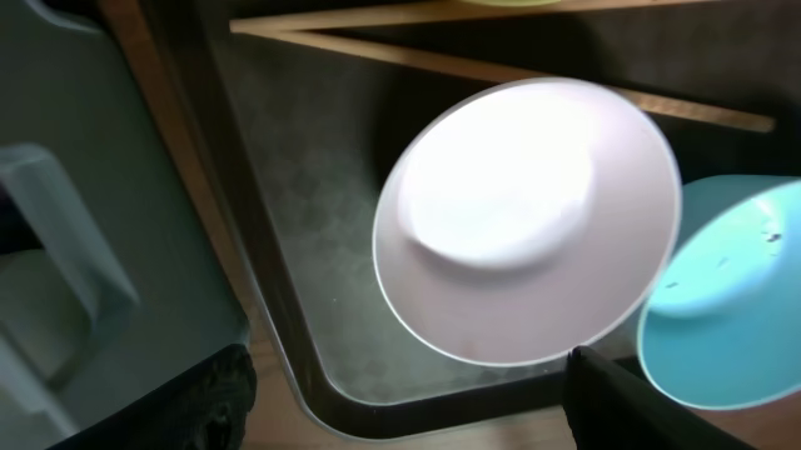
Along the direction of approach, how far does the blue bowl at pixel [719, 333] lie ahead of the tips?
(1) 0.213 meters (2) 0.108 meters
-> (2) 0.108 meters
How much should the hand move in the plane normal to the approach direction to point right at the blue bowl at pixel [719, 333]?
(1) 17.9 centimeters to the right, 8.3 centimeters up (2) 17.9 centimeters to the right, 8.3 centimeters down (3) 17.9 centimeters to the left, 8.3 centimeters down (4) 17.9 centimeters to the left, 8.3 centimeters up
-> (2) 17.9 centimeters to the right, 8.3 centimeters down
